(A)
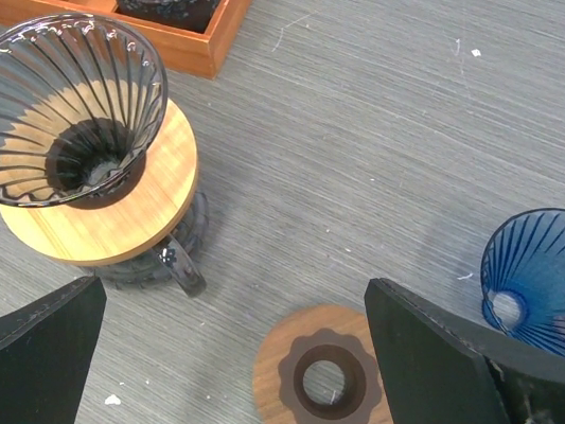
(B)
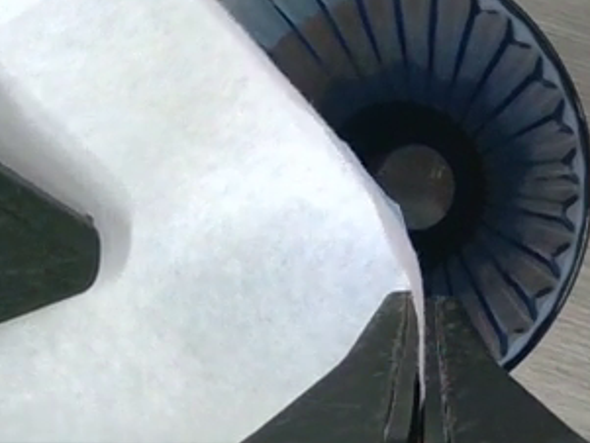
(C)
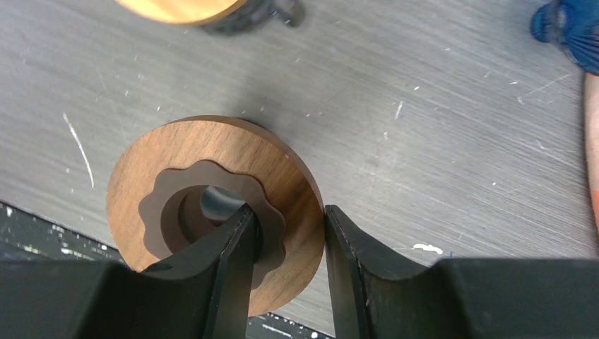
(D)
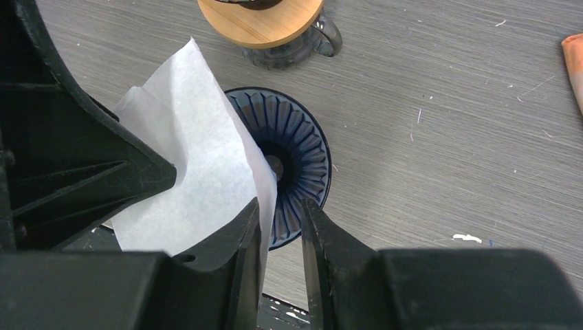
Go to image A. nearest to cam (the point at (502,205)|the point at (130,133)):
The point at (130,133).
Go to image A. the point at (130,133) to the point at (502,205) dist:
11.4 in.
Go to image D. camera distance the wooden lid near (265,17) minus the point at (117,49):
-5.2 in.
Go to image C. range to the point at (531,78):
10.8 in.
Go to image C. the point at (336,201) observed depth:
12.5 in.
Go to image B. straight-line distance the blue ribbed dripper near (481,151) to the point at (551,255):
1.9 in.
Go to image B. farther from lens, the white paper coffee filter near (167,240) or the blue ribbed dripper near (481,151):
The blue ribbed dripper.
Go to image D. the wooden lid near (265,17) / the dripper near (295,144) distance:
5.4 in.
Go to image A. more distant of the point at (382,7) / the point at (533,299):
The point at (382,7).
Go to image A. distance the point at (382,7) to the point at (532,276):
11.0 in.
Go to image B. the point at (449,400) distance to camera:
3.7 in.
